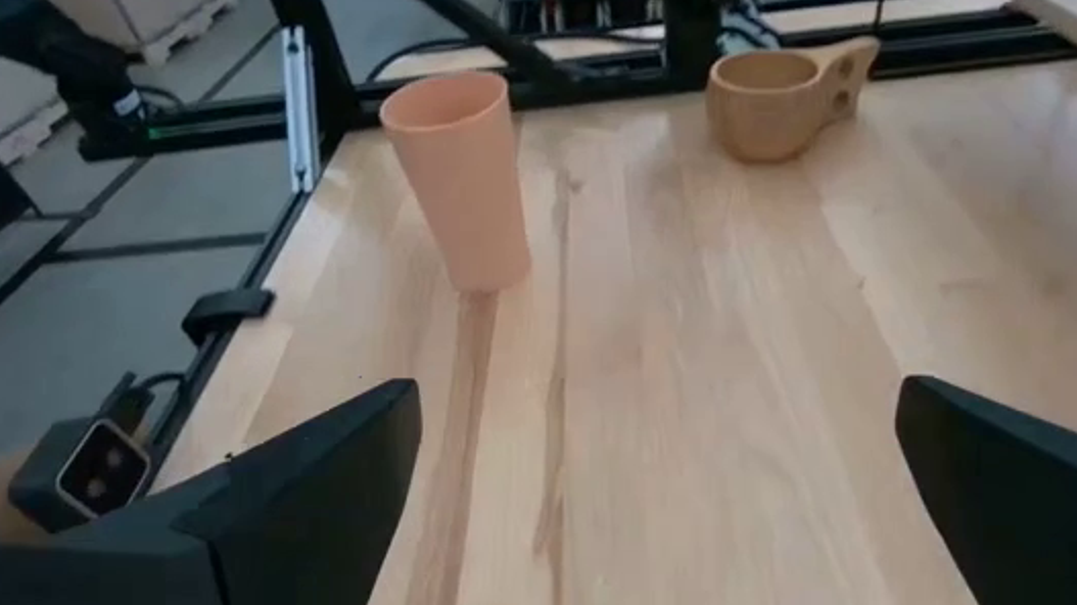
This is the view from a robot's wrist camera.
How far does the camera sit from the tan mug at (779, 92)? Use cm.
49.4 cm
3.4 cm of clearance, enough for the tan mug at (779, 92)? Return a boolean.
False
